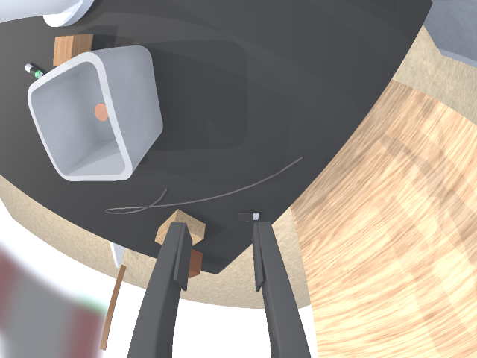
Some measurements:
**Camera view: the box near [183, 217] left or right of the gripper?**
Left

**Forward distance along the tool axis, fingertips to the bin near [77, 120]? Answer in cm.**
10.1 centimeters

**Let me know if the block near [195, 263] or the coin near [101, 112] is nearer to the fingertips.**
The coin

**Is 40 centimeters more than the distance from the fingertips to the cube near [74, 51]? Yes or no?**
Yes

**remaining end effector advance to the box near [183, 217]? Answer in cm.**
10.7 centimeters

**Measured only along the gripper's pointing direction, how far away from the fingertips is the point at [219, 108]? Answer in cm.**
12.0 centimeters

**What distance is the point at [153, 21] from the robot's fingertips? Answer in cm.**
20.0 centimeters

